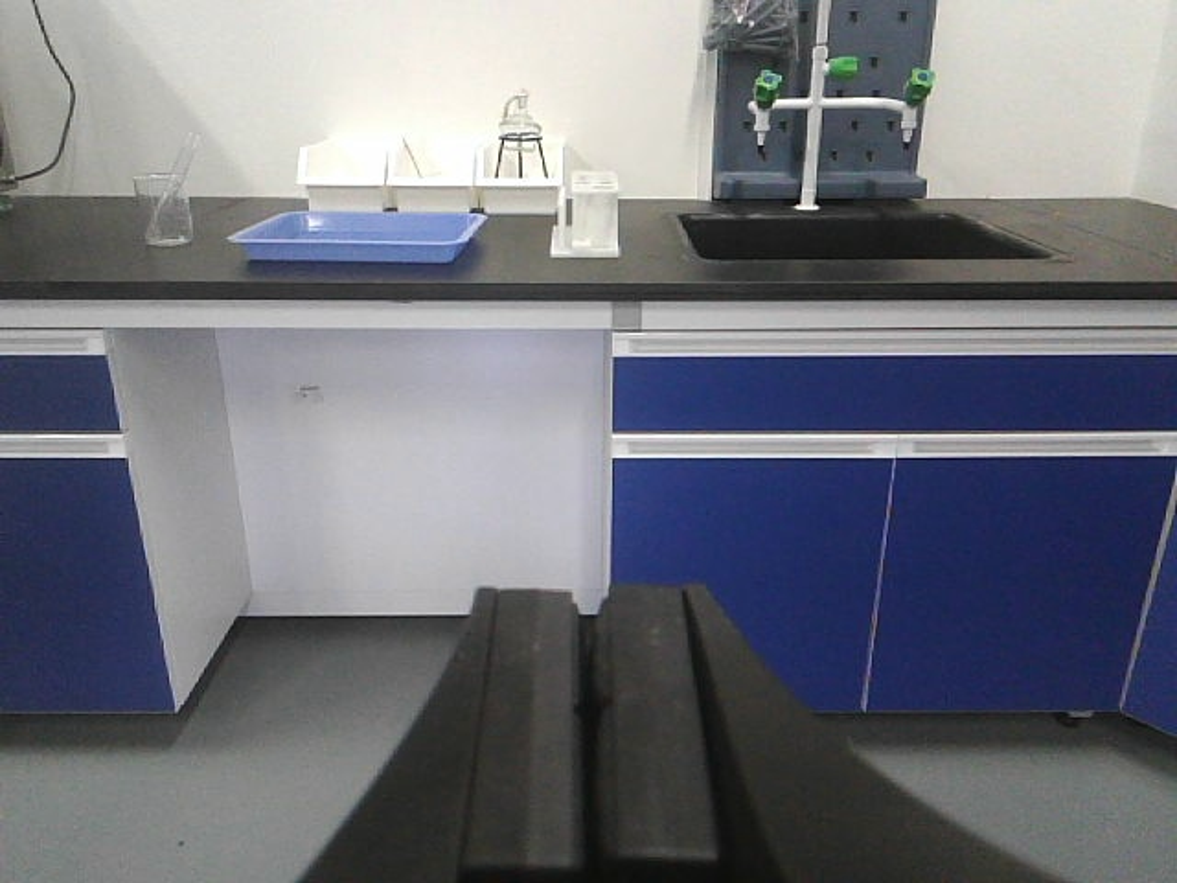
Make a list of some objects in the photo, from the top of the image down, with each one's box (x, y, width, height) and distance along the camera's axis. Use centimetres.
blue pegboard drying rack: [712, 0, 224, 201]; 179.8 cm
white storage bin: [386, 136, 88, 76]; 184.3 cm
white storage bin: [296, 138, 92, 74]; 177.3 cm
white storage bin: [476, 138, 89, 77]; 162.2 cm
white plastic box: [550, 169, 70, 89]; 130.9 cm
glass beaker: [132, 173, 61, 74]; 134.0 cm
black sink: [679, 210, 373, 51]; 165.8 cm
blue plastic tray: [228, 212, 258, 51]; 143.2 cm
blue cabinet: [868, 456, 305, 254]; 133.6 cm
blue cabinet: [612, 458, 278, 252]; 131.2 cm
blue cabinet: [0, 458, 175, 254]; 136.1 cm

